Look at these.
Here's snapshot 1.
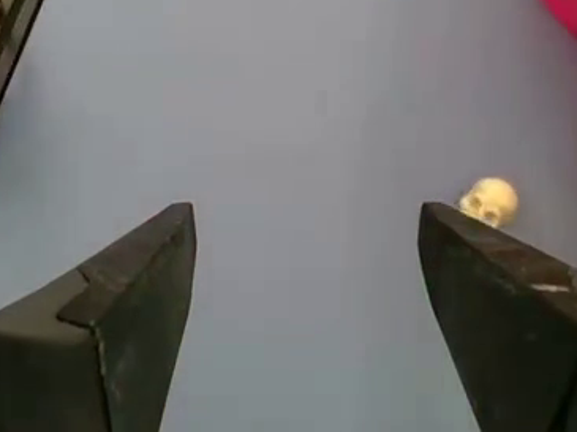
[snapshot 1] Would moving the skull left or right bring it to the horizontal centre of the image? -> left
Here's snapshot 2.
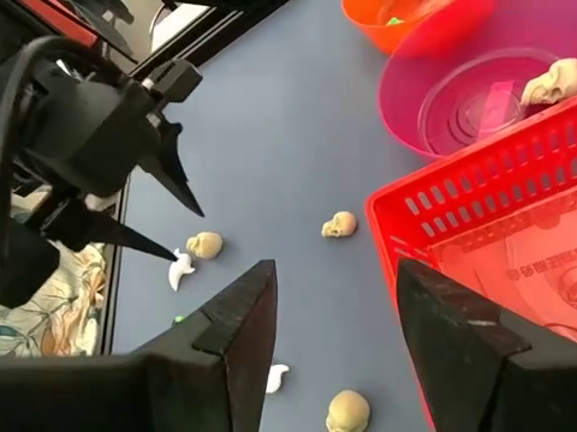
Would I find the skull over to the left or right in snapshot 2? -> right
